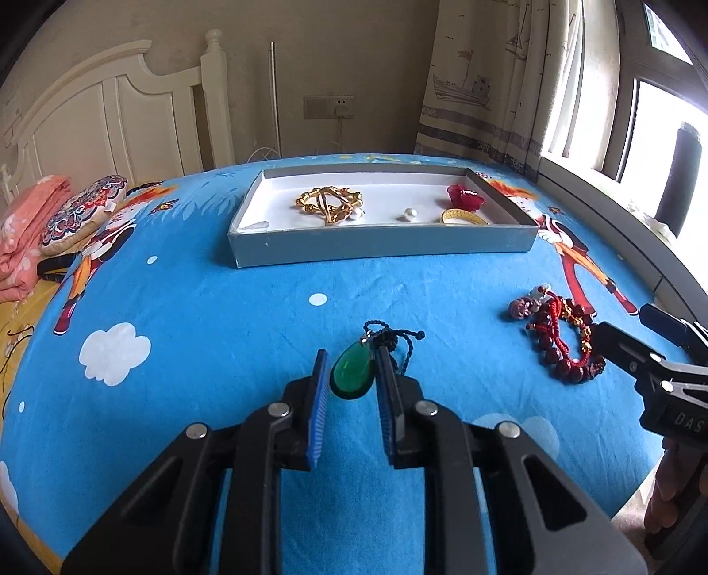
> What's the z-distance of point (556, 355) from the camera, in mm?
Approx. 143 mm.
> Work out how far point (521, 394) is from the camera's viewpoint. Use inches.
Approx. 5 in.
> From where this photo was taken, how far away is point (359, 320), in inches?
Approx. 7 in.
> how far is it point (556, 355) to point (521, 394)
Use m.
Approx. 0.04 m.
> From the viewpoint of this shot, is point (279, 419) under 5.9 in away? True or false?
True.
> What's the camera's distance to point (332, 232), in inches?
Approx. 8 in.
